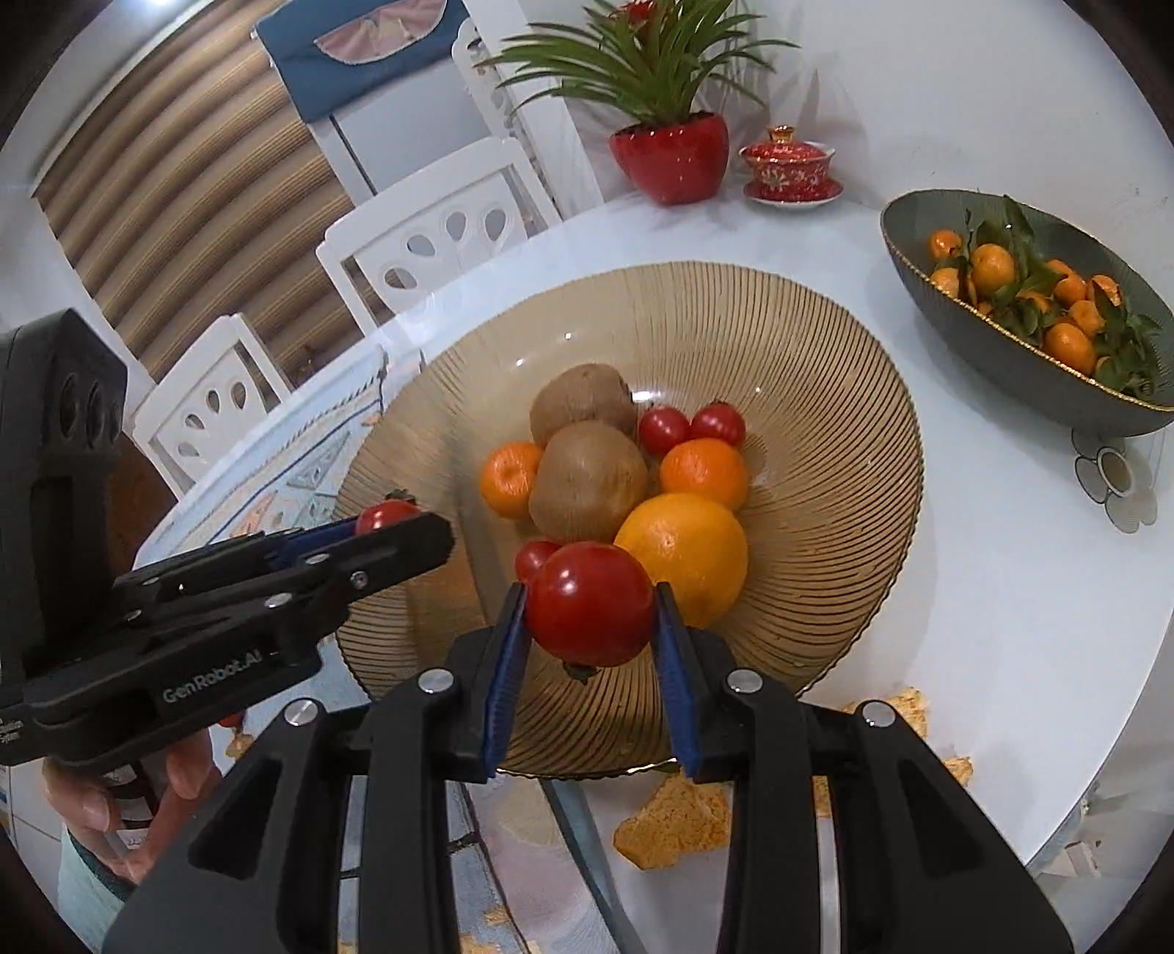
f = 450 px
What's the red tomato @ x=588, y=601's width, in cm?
Around 3.1 cm
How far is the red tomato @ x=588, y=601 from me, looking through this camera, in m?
Around 0.100 m
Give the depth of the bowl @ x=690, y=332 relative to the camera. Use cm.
Around 25.3 cm
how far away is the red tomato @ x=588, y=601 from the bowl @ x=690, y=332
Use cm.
Around 20.1 cm
